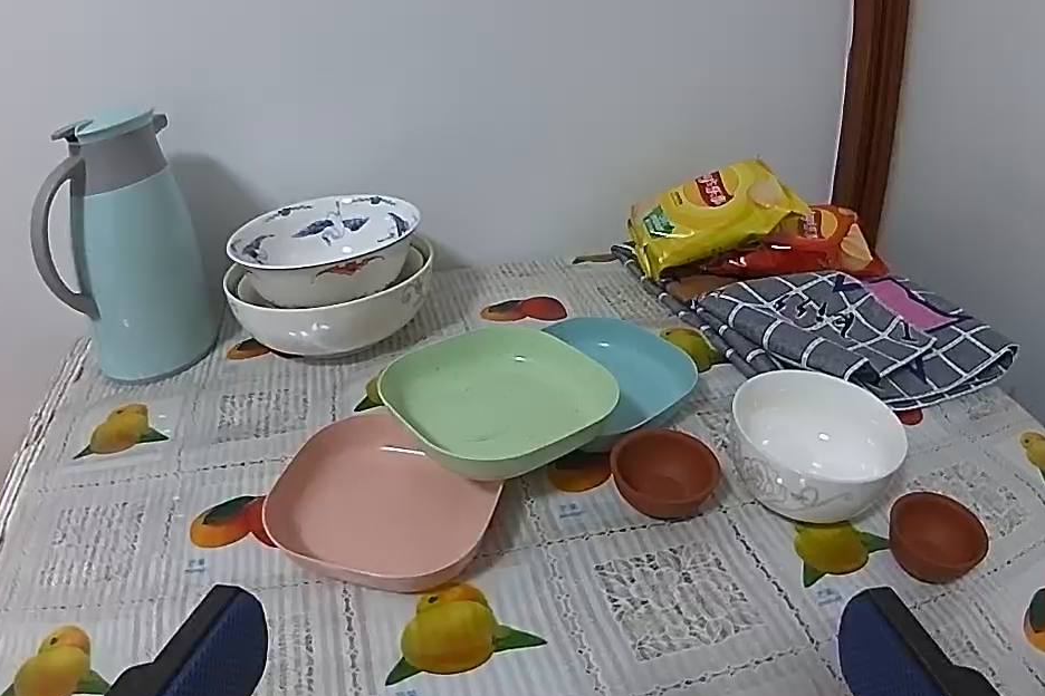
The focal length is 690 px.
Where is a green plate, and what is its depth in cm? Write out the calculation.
Pixel: (495, 399)
Edges: (411, 434), (593, 361)
Span in pixels = √((593 - 411)² + (434 - 361)²) = 196 px
Actual span ≈ 13.5 cm
Distance = focal length × actual span / span in pixels = 690 × 13.5 / 196 = 47.5 cm
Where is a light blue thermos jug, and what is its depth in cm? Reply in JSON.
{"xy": [147, 293], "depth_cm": 52.2}
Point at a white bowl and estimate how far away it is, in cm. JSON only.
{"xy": [817, 450], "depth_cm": 46.8}
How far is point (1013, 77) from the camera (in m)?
0.575
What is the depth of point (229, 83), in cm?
57.3
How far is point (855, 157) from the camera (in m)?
0.817
